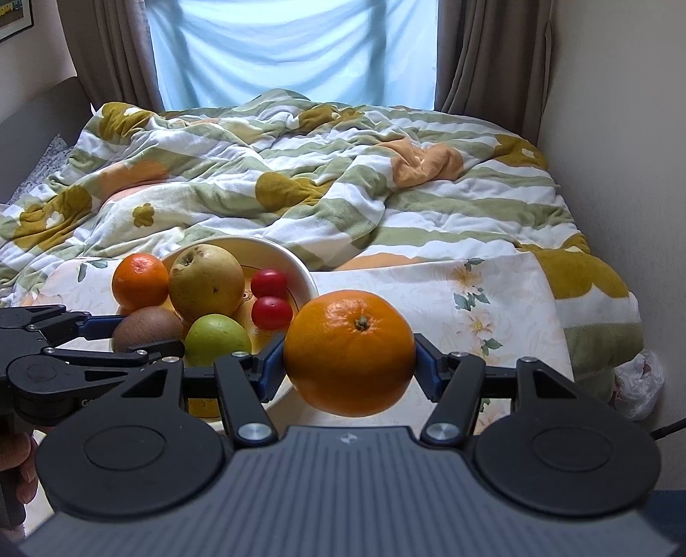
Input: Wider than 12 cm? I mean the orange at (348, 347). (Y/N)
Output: N.
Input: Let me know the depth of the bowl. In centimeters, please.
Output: 30.7 cm.
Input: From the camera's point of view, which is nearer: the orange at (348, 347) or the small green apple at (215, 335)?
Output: The orange.
